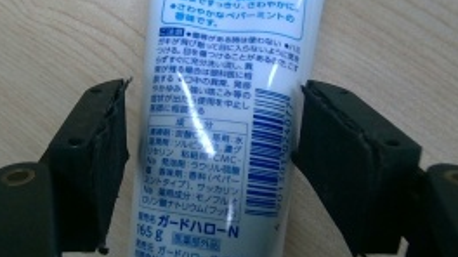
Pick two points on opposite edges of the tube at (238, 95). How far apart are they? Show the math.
True span ≈ 4.2 cm
Opposite edges: (144, 89), (301, 100)
Apparent span = √((301 − 144)² + (100 − 89)²) = 157 px
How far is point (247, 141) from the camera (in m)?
0.10
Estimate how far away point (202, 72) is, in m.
0.10
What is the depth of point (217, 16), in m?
0.11
